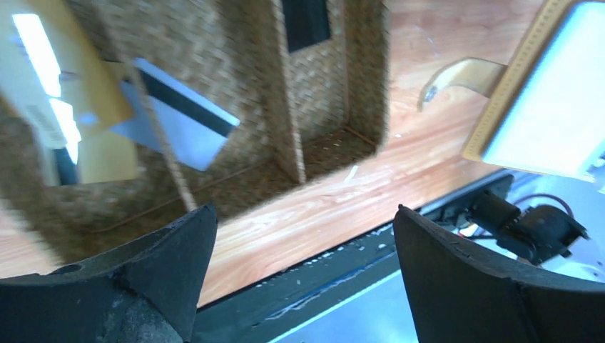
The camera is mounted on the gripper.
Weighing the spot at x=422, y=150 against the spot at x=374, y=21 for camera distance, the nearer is the spot at x=374, y=21.
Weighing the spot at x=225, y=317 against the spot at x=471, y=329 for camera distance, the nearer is the spot at x=471, y=329.
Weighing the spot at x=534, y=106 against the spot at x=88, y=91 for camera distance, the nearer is the spot at x=534, y=106.
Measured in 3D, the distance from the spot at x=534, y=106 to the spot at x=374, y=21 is 123mm.
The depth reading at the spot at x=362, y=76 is 268mm.
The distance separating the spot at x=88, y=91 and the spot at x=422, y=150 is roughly 366mm.
